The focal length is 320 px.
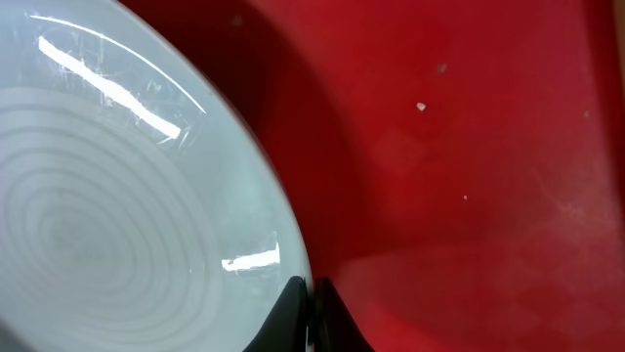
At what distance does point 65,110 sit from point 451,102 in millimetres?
117

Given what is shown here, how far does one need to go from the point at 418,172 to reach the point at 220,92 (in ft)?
0.198

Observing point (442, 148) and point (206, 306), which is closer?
point (442, 148)

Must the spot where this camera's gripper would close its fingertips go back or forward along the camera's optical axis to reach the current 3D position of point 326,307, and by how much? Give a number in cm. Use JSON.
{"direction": "back", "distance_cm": 2.3}

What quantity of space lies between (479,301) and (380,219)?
42 millimetres

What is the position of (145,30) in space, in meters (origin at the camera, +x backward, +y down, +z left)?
(-0.087, -0.040, 0.045)

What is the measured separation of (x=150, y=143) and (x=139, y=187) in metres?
0.017

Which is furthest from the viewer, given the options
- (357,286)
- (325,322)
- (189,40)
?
(357,286)

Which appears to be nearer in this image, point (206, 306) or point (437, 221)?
point (437, 221)

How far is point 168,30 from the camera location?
89 millimetres

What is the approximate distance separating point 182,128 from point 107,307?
0.293 feet

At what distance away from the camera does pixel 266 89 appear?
89mm

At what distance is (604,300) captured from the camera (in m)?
0.090

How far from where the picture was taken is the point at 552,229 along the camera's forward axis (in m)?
0.085

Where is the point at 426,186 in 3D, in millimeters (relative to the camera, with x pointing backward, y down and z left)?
(-89, 3, -33)

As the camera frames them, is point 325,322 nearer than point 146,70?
Yes

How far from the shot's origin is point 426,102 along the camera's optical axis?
8.0 centimetres

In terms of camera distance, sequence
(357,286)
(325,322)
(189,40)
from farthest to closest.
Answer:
(357,286)
(189,40)
(325,322)

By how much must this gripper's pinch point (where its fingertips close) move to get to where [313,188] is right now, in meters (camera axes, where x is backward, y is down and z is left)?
(-0.003, -0.031, -0.002)

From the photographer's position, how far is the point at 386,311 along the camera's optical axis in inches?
4.37

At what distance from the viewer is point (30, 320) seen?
143 mm

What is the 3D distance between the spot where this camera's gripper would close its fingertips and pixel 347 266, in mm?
18

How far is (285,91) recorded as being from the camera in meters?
0.088

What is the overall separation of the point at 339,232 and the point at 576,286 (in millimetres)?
69

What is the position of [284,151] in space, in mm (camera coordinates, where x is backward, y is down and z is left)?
(-95, -7, 7)

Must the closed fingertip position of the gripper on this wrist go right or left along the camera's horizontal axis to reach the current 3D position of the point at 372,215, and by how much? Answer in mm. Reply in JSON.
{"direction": "right", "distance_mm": 20}

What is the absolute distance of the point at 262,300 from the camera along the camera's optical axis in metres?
0.110
